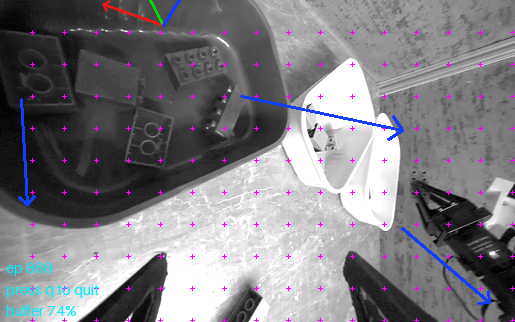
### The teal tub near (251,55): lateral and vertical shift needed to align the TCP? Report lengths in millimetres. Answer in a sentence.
I'd say 2mm to the left and 95mm up.

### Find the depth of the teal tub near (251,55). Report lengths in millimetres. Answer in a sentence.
I'd estimate 242mm.

